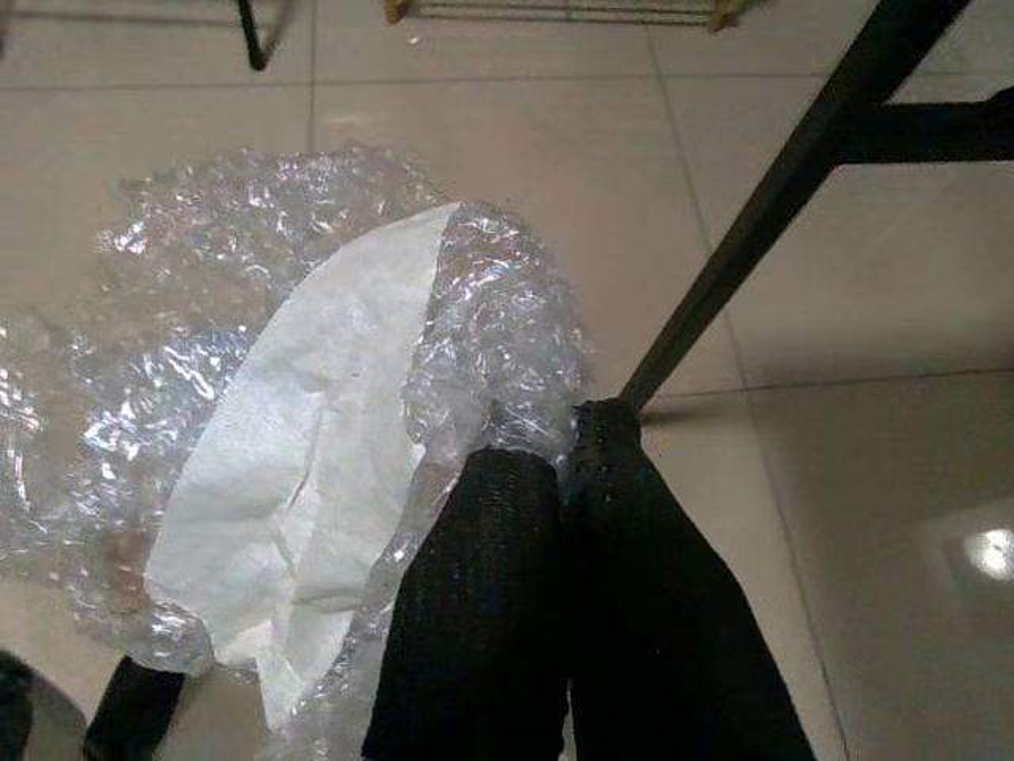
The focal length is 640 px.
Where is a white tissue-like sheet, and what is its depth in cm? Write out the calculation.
Position in the image: (287, 503)
Edges: (217, 656), (417, 216)
Size in the image = √((417 − 217)² + (656 − 216)²) = 483 px
True size ≈ 9.2 cm
Distance from the camera = focal length × true size / size in the image = 640 × 9.2 / 483 = 12.2 cm
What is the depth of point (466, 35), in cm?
95.3
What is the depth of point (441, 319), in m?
0.10
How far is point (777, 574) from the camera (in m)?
0.71
